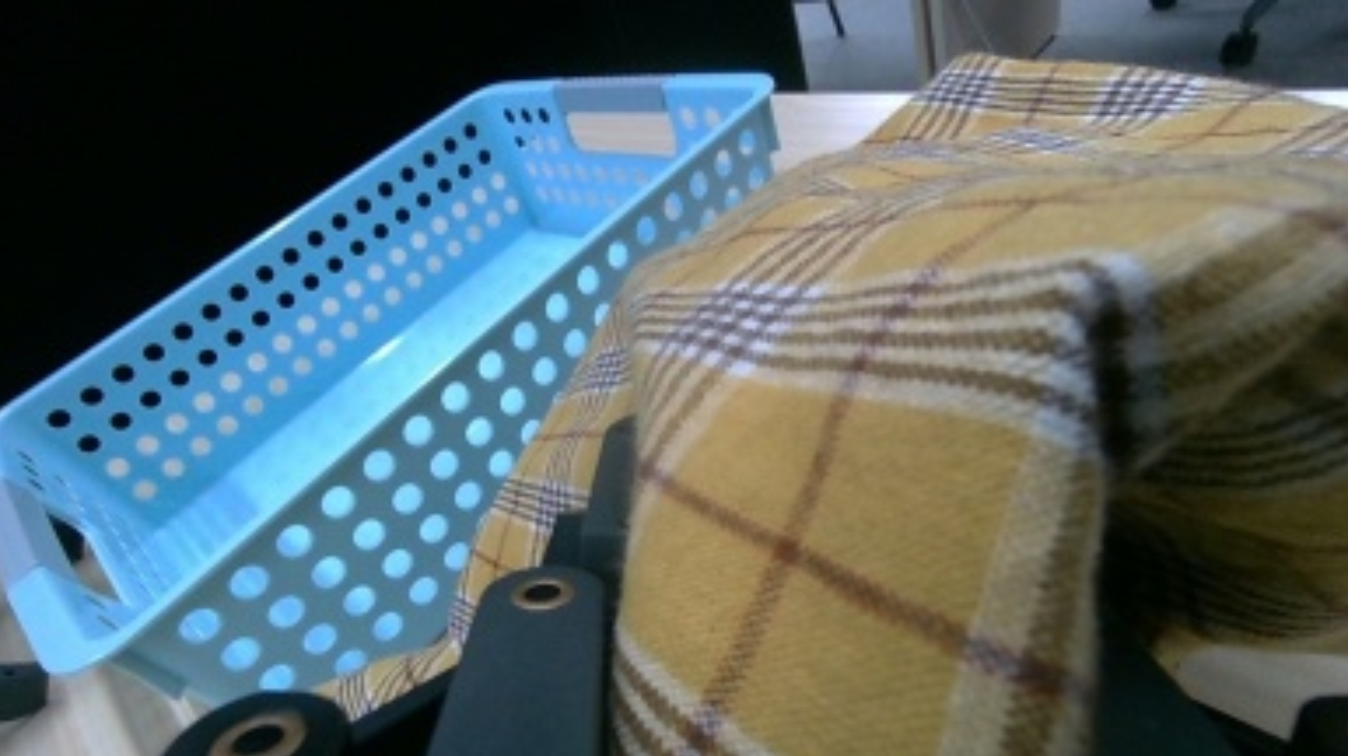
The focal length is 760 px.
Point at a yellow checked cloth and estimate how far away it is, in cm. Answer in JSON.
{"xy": [905, 428], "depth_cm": 5.9}
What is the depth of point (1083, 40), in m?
1.876
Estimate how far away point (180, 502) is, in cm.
36.2
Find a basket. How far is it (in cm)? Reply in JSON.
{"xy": [271, 446], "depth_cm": 38.2}
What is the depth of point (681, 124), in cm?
33.8
